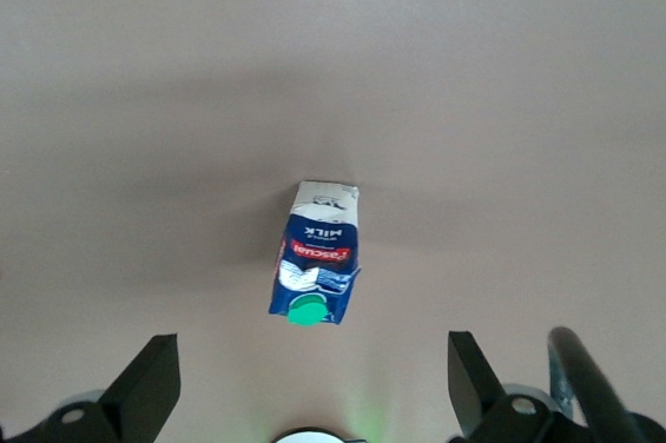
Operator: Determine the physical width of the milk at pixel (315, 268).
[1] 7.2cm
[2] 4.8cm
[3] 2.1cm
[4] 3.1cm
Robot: [1]
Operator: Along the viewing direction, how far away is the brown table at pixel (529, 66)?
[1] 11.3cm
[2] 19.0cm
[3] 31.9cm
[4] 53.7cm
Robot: [4]
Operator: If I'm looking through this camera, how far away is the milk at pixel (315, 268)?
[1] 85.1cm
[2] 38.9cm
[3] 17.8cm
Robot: [2]
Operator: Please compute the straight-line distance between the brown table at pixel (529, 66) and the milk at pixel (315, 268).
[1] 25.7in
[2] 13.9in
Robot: [2]
